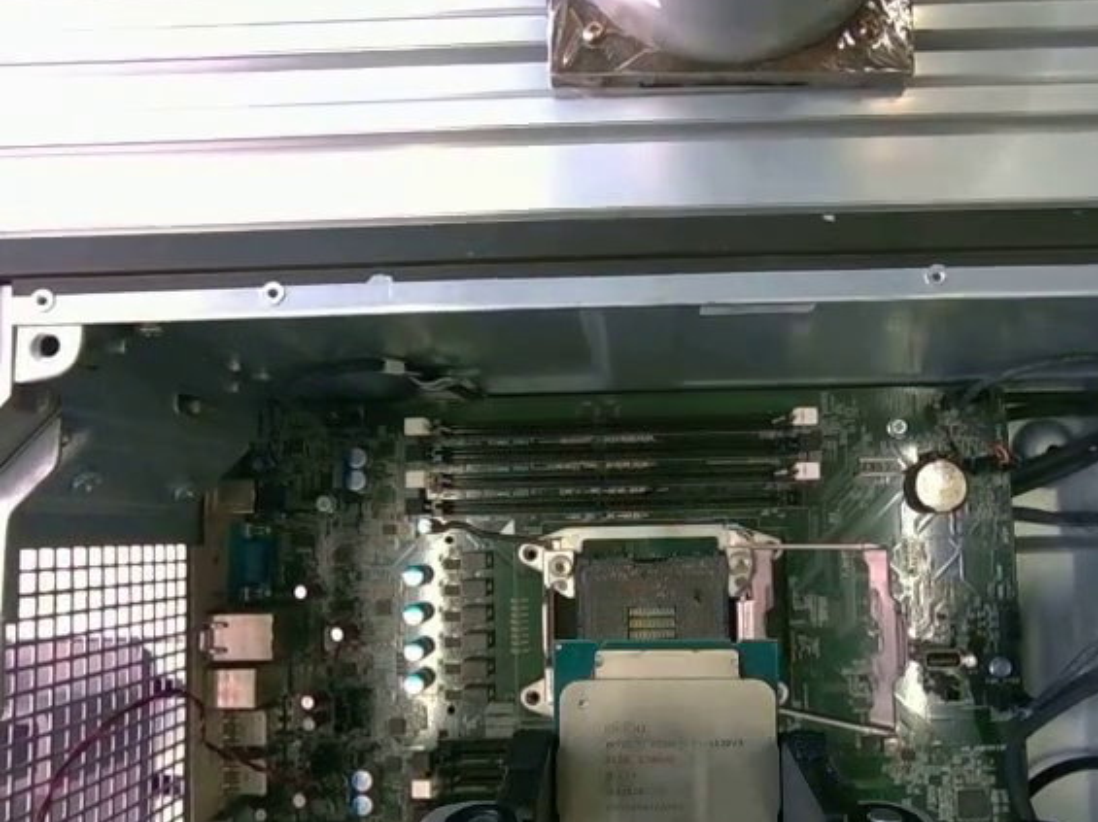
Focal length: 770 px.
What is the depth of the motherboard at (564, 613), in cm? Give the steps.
Actual size: about 30.0 cm
Edge pixels: (222, 610), (1017, 618)
Apparent size = sqrt((1017 - 222)^2 + (618 - 610)^2) = 795 px
Distance = focal length * actual size / apparent size = 770 * 30.0 / 795 = 29.1 cm
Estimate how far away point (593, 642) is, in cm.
15.6
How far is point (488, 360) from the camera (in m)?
0.27
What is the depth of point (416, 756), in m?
0.28
